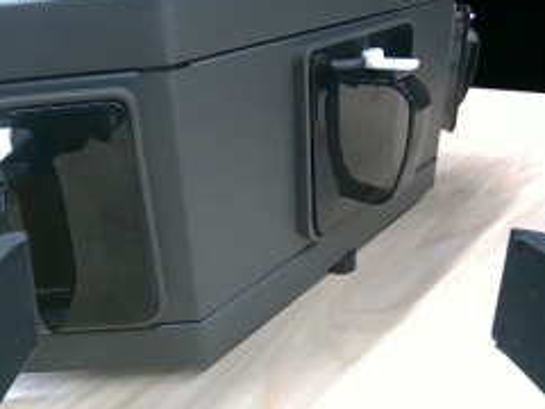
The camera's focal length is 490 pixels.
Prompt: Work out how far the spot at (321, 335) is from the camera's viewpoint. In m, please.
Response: 0.200 m

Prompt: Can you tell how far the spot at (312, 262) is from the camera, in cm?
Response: 21.7 cm

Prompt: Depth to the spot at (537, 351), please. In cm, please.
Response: 9.0 cm

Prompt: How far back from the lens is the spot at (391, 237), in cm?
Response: 27.0 cm

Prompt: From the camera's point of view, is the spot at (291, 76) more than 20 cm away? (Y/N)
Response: N

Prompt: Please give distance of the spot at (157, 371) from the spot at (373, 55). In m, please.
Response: 0.146 m

